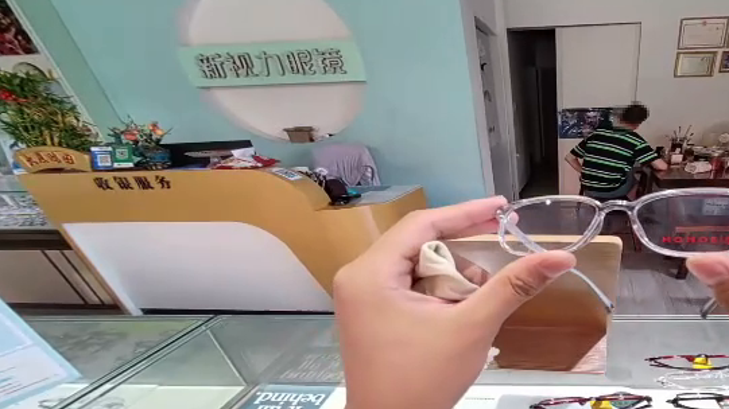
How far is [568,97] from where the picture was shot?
3808mm

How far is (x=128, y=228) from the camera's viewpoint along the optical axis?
2.526 m

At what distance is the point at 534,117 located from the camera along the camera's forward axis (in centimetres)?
587.4

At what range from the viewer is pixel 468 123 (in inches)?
110.47

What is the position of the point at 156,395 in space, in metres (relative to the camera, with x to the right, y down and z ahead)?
(-0.392, 0.506, 0.999)

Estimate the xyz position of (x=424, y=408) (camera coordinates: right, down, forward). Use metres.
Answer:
(0.020, 0.111, 0.168)

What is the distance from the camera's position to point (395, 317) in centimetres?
17.7

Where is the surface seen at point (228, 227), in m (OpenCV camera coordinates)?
(-0.548, 0.155, 2.293)

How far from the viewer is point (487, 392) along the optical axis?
0.700m

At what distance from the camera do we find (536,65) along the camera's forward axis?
530.4cm

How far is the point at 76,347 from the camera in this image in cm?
129.1

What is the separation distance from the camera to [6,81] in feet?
7.600
